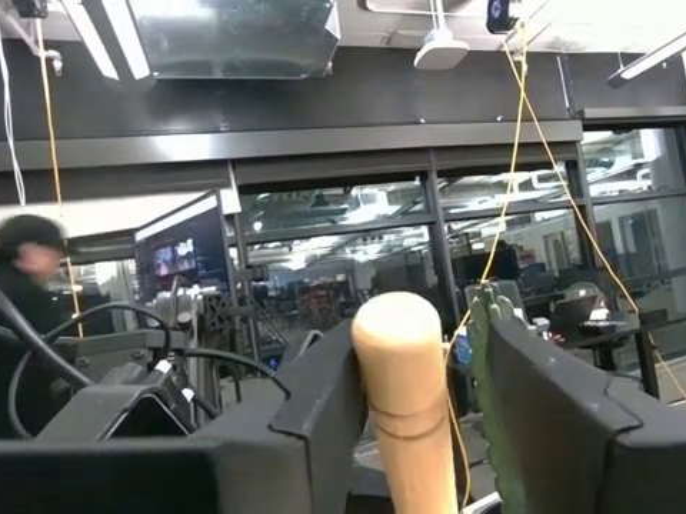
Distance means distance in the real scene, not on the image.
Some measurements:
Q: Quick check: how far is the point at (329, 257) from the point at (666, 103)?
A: ~3700 millimeters
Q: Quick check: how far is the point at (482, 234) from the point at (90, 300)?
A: ~2921 millimeters
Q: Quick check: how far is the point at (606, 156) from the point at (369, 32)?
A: ~2585 millimeters
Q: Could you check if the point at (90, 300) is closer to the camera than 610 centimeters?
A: Yes.
